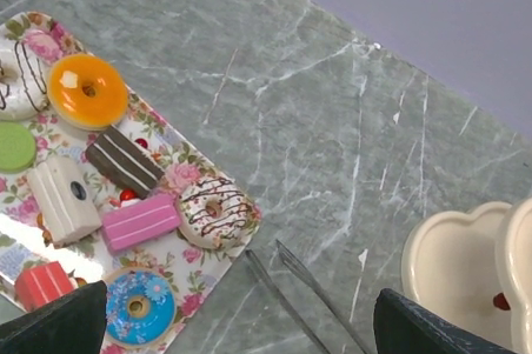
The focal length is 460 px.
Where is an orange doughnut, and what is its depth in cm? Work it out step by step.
Position in the image: (87, 91)
Edges: (47, 92), (127, 92)
Size in the image = 127 - 47 = 80 px
Real size ~ 6.9 cm
Distance from the camera = focal length * real size / size in the image = 460 * 6.9 / 80 = 39.7 cm
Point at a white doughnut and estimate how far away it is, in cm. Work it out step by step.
Position in the image: (4, 75)
Edges: (4, 39), (4, 119)
Size in the image = 119 - 39 = 80 px
Real size ~ 6.7 cm
Distance from the camera = focal length * real size / size in the image = 460 * 6.7 / 80 = 38.5 cm
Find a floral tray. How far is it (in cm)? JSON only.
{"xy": [1, 244], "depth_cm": 38.3}
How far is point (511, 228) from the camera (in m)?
0.440
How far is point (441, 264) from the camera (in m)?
0.567
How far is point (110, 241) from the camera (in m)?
0.396
